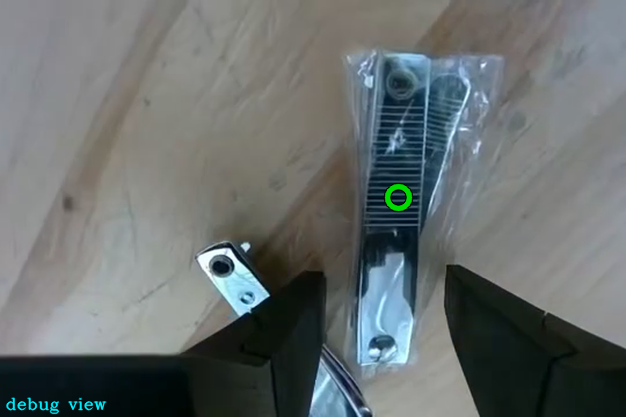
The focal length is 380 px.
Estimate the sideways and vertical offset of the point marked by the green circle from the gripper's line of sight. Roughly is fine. The end effector points straight at the point marked by the green circle after shifting 0.00m to the right and 0.03m up.
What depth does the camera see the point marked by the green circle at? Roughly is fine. In this image, the depth of the point marked by the green circle is roughly 0.09m.
